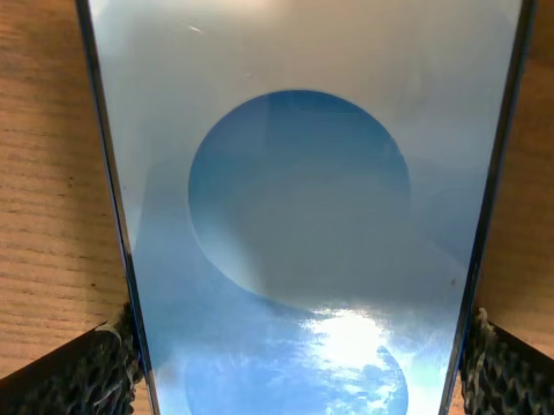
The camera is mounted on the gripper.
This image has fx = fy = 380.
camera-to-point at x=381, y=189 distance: 0.073 metres
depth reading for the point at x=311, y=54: 0.065 metres
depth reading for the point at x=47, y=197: 0.088 metres
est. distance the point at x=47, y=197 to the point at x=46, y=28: 0.035 metres
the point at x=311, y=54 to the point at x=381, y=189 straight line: 0.028 metres
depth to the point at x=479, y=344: 0.085 metres
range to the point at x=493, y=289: 0.087 metres
